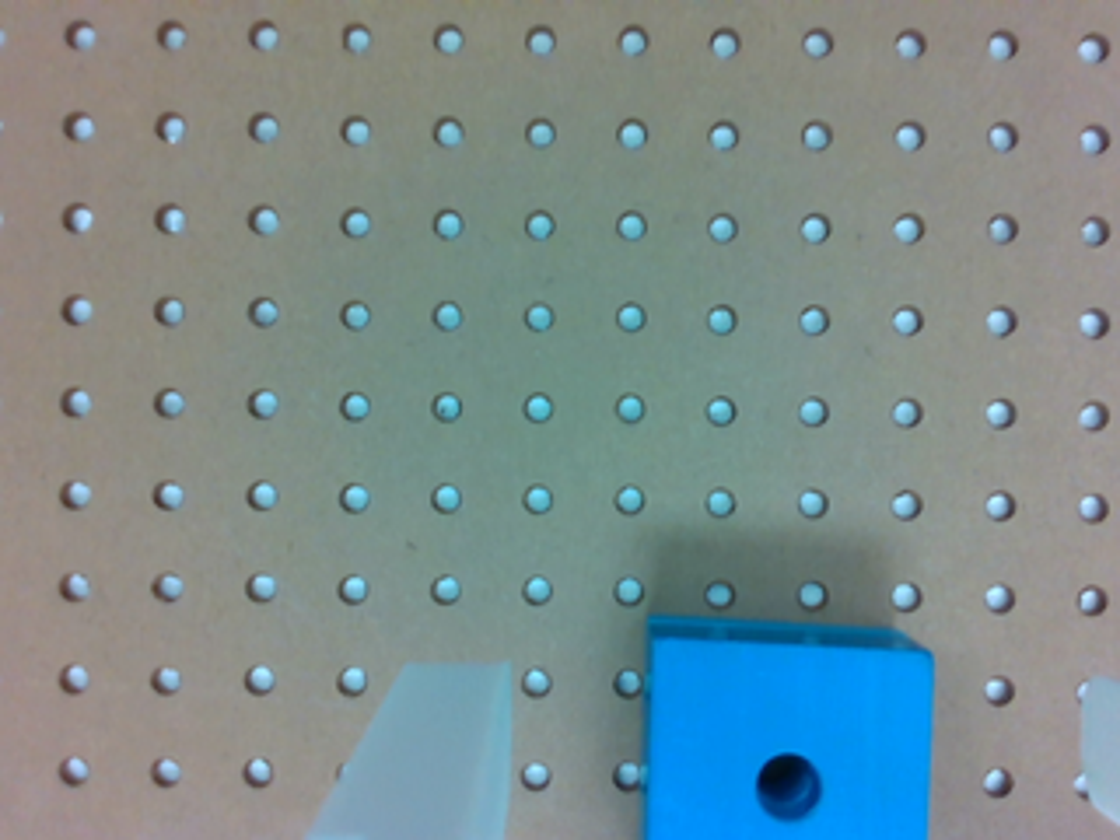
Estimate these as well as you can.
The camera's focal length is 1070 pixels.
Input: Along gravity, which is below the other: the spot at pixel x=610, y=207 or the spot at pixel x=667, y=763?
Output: the spot at pixel x=610, y=207
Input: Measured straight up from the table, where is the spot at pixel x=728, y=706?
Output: 0.030 m
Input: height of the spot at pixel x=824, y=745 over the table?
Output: 0.030 m
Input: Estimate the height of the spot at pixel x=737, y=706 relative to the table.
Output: 0.030 m
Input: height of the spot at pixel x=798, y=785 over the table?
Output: 0.020 m
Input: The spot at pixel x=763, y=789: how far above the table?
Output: 0.018 m
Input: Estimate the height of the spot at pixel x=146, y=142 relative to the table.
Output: 0.000 m
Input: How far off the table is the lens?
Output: 0.290 m
